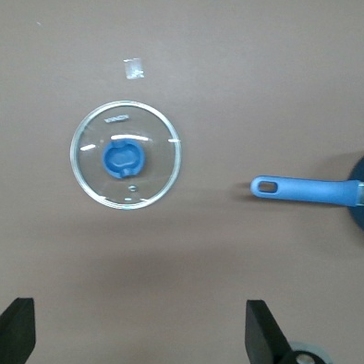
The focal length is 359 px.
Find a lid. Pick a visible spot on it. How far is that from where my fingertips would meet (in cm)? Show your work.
Where the fingertips would meet: at (142, 306), depth ≈ 16.4 cm
Lid: at (125, 155), depth ≈ 54.5 cm
Forward = object depth − fingertip depth = 54.5 − 16.4 = 38.1 cm
Right of the fingertips ≈ -4.9 cm
Down from the fingertips ≈ -8.6 cm
Total distance = √(forward² + right² + down²) = √(38.1² + (-4.9)² + (-8.6)²) = 39.4 cm
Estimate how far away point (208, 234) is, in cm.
58.9
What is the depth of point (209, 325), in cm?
61.3
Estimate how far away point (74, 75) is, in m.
0.55
